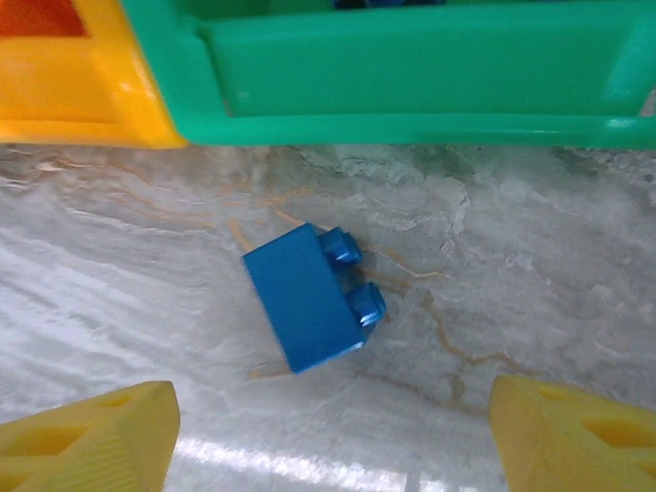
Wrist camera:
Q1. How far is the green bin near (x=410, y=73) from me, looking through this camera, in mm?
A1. 82

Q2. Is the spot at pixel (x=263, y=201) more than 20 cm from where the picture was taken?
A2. no

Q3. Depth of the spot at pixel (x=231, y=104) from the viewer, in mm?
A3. 92

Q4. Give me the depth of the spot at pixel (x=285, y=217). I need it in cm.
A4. 12.9

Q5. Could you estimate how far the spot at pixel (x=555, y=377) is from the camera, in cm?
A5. 11.1

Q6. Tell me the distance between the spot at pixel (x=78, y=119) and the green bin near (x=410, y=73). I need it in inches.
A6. 3.4

